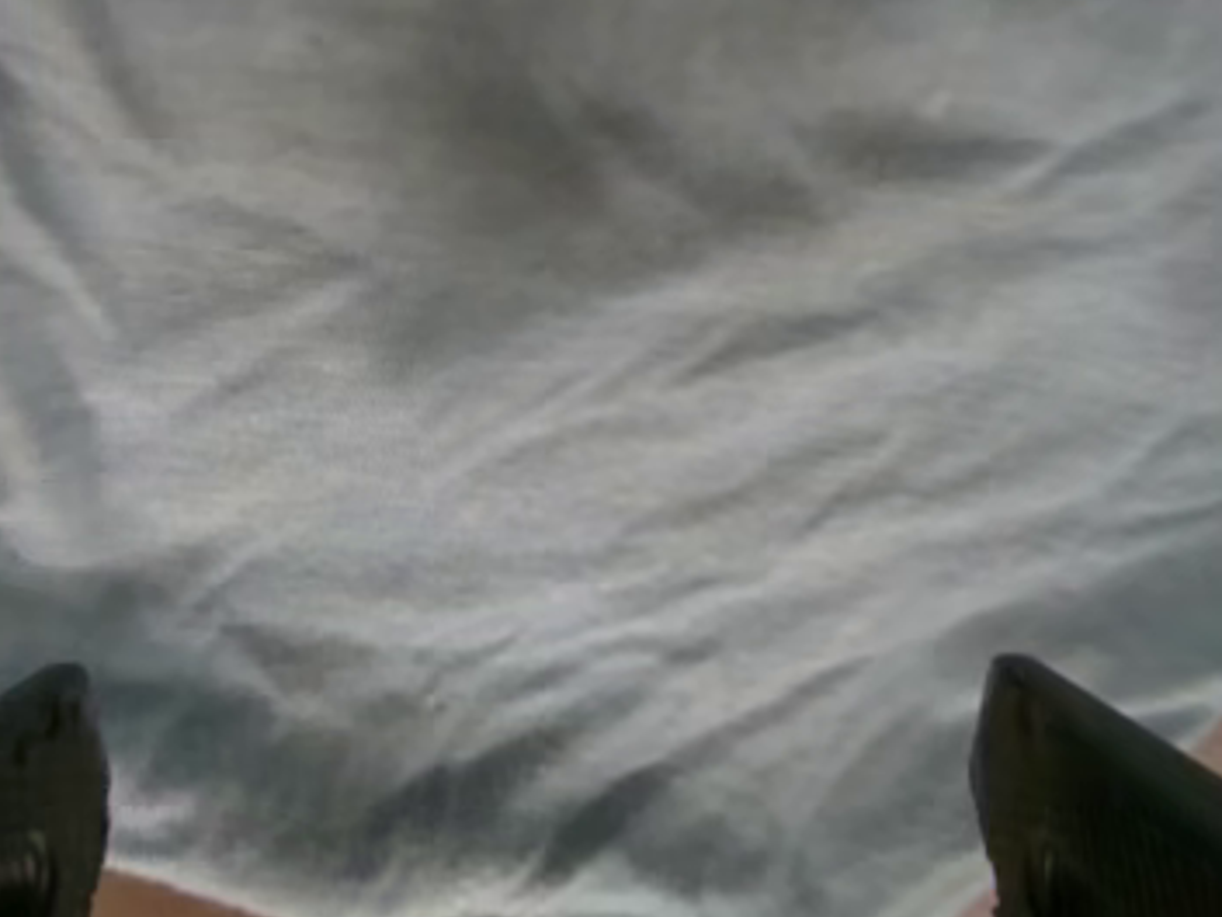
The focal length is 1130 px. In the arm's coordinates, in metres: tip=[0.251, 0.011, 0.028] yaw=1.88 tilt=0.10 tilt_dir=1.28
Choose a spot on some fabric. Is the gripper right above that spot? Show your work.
Fabric: pixel (796, 182)
Going straight down, the gripper lands at: (514, 455)
Gap right in the image: about 0.028 m
Gap up in the image: about 0.033 m
Image right, in the arm's axes = (cos(yaw), sin(yaw)) = (cos(1.88), sin(1.88)) = (-0.304, 0.953)
Image up, in the arm's axes = (-sin(yaw), cos(yaw)) = (-0.953, -0.304)
Move = gap right * image right + gap up * image up = 0.028 * (-0.304, 0.953) + 0.033 * (-0.953, -0.304) = (-0.040, 0.017) m
New position = tip + move = (0.251, 0.011) + (-0.040, 0.017) = (0.211, 0.028) m
Length of the move = sqrt((-0.040)^2 + 0.017^2) = 0.043 m
Lined up (within 0.02 m)? 0.043 >= 0.02, so no
